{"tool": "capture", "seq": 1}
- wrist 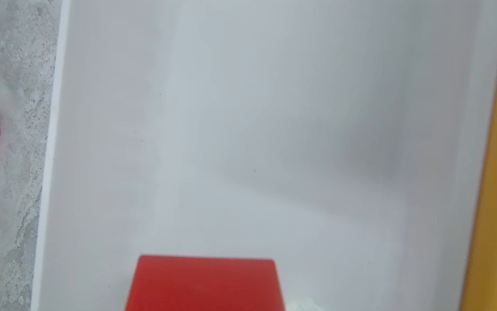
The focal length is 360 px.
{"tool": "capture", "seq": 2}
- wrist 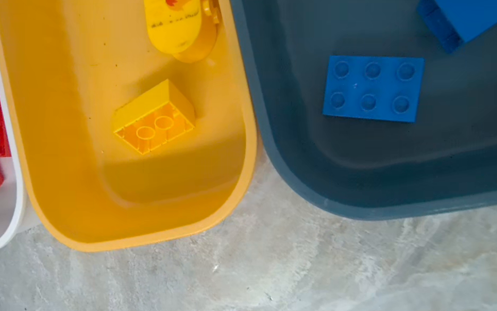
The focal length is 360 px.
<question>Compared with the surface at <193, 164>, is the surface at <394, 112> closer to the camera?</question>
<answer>Yes</answer>
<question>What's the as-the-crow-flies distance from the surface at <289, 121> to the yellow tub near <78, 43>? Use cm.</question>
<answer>19cm</answer>
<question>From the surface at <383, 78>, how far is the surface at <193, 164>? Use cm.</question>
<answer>13cm</answer>
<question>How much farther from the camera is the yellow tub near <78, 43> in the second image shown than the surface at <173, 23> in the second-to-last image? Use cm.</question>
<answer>7cm</answer>
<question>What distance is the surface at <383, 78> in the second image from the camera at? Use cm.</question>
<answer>21cm</answer>
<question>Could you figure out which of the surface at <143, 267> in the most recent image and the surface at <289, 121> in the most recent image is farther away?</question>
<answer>The surface at <143, 267> in the most recent image</answer>
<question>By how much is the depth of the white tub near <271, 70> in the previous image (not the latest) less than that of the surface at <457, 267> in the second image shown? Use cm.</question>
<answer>4cm</answer>
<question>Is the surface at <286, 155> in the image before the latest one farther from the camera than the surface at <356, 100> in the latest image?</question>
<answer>No</answer>
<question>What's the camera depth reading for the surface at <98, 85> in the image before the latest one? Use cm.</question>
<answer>18cm</answer>
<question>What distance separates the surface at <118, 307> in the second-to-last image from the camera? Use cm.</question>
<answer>20cm</answer>
